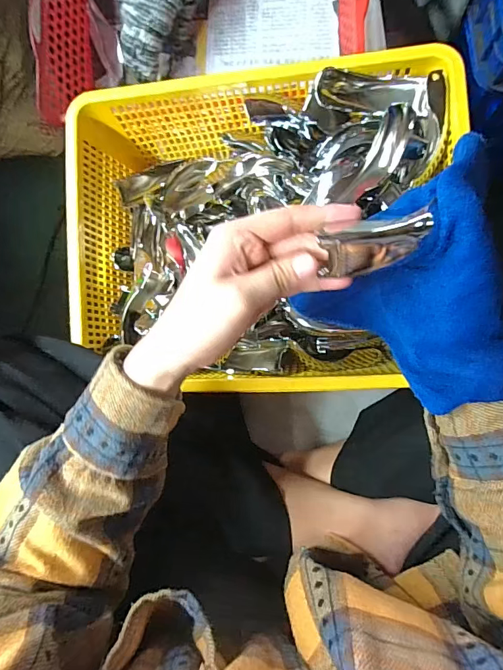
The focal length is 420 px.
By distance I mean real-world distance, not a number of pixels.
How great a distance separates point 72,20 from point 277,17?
259 mm

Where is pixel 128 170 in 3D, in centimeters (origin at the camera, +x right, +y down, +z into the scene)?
(-14.9, -19.9, 51.3)

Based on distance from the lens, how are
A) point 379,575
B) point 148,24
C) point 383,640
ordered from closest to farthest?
point 383,640 < point 379,575 < point 148,24

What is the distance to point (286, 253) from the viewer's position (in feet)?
0.92

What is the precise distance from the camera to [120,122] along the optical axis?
45.6 cm

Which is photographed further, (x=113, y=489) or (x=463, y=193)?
(x=113, y=489)

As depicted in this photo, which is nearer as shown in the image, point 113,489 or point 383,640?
point 383,640

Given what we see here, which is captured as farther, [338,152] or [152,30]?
[152,30]

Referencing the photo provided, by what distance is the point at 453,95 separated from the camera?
14.96 inches

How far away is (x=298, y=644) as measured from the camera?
29.7cm

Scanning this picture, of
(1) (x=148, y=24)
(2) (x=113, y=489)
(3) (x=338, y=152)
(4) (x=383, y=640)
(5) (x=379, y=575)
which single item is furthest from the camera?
(1) (x=148, y=24)

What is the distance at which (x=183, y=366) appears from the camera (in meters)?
0.28

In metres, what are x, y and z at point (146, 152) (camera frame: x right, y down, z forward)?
(-0.126, -0.220, 0.509)

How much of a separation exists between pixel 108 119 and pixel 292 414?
15.25 inches

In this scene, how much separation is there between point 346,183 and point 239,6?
32.3 centimetres

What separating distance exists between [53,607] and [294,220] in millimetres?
296

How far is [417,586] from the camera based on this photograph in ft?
1.21

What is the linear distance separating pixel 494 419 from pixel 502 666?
0.14 meters

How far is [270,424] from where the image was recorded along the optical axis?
51.3 centimetres

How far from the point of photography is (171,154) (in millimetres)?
517

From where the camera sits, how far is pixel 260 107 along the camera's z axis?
0.44 m

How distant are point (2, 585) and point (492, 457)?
345 millimetres

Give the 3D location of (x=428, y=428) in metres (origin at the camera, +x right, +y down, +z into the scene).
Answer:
(0.138, 0.073, 0.330)
